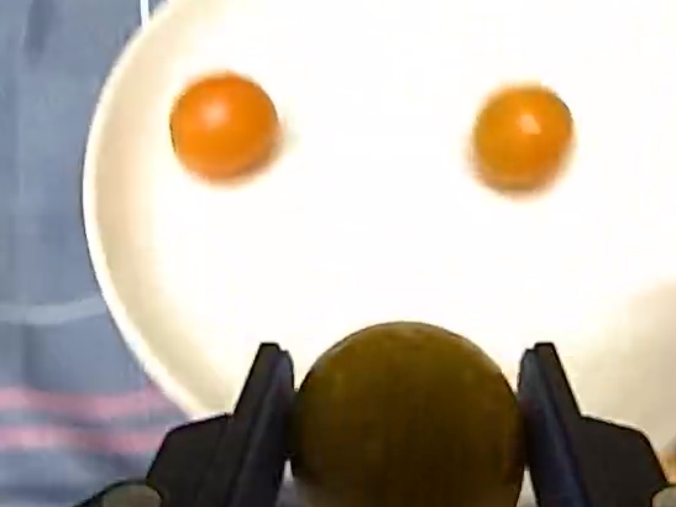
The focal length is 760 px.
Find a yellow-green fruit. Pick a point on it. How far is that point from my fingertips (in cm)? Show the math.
Where the fingertips would meet: at (400, 365), depth: about 13.1 cm
Yellow-green fruit: at (405, 418), depth: about 10.3 cm
Forward = object depth - fingertip depth = 10.3 - 13.1 = -2.8 cm
Right of the fingertips: about 0.1 cm
Down from the fingertips: about 0.1 cm
Distance = sqrt(forward^2 + right^2 + down^2) = sqrt((-2.8)^2 + 0.1^2 + 0.1^2) = 2.8 cm
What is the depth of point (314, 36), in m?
0.317
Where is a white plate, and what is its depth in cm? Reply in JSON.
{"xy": [378, 27], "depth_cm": 32.2}
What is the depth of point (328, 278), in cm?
26.1
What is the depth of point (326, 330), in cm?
25.0
